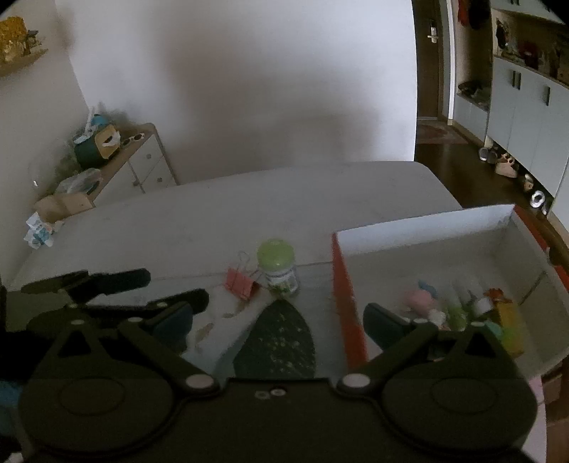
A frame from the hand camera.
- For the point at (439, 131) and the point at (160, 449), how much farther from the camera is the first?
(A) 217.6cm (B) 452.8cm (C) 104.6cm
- (A)
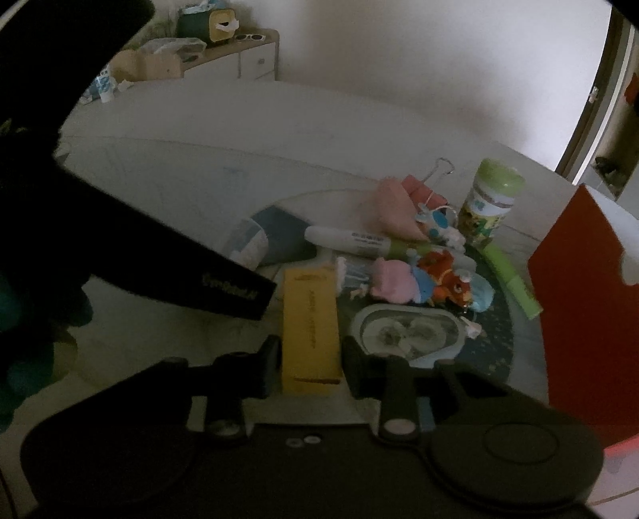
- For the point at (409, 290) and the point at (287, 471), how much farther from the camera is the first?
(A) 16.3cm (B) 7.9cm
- (A)
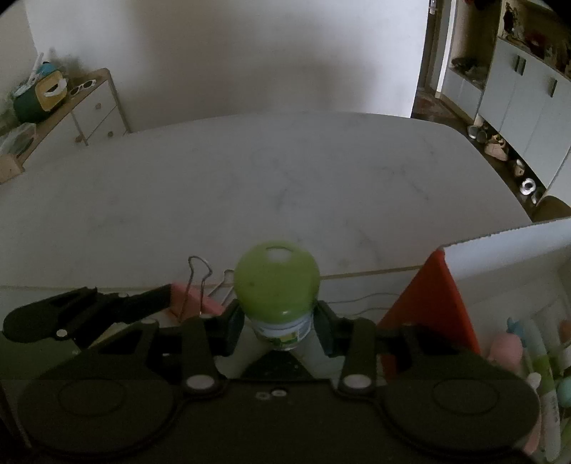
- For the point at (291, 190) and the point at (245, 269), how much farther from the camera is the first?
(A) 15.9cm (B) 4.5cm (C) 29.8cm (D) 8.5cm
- (A)
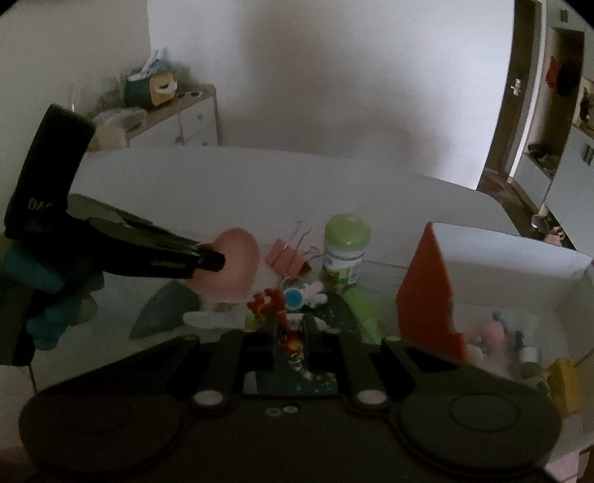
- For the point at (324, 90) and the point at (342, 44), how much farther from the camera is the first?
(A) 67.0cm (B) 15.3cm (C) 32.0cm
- (B)
